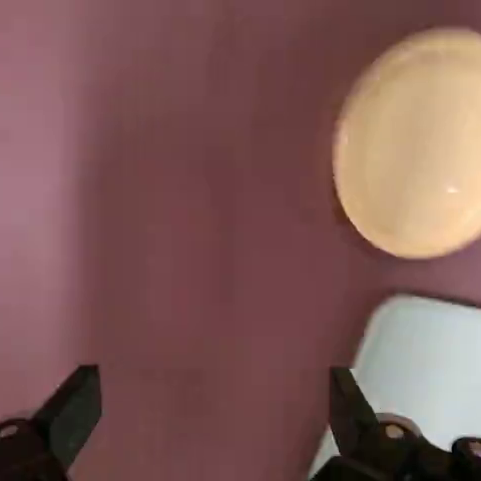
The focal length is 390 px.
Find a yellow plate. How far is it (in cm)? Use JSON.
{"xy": [434, 132], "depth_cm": 34.9}
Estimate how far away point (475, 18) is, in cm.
33.0
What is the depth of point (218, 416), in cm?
40.4
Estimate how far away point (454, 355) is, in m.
0.432
